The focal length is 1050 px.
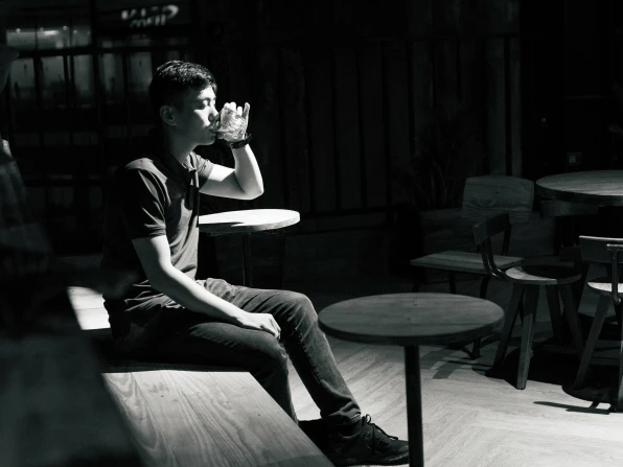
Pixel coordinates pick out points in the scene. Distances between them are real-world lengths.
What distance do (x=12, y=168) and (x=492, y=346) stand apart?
4.19m

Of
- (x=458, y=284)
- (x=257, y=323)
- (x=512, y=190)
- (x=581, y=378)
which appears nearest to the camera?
(x=257, y=323)

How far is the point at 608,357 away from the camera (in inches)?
171

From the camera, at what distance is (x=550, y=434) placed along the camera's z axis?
12.2 feet

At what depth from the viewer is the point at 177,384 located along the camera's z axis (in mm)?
2791

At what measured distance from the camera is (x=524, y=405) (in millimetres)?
4032

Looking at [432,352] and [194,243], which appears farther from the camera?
[432,352]

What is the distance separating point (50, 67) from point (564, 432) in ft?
15.3

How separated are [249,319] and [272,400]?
0.42 m

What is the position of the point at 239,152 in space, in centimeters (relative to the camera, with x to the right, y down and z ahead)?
(-24, -28, 358)

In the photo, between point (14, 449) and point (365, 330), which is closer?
point (14, 449)

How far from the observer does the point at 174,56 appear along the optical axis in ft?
23.1

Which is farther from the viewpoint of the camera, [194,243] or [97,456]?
[194,243]

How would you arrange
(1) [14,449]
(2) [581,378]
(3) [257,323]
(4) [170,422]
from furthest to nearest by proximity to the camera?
(2) [581,378] > (3) [257,323] > (4) [170,422] > (1) [14,449]

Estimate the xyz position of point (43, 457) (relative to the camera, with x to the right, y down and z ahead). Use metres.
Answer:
(-0.13, 0.11, 0.53)

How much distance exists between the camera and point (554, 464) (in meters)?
3.42

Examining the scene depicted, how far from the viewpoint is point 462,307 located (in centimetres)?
292

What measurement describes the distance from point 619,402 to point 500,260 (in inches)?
40.2

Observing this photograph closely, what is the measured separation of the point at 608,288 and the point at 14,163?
3.64 m

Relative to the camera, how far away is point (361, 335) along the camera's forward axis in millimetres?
2693

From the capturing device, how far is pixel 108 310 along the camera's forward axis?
3101 mm

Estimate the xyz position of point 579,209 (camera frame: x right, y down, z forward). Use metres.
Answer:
(1.27, -0.11, 4.99)

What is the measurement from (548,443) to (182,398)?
4.96 feet
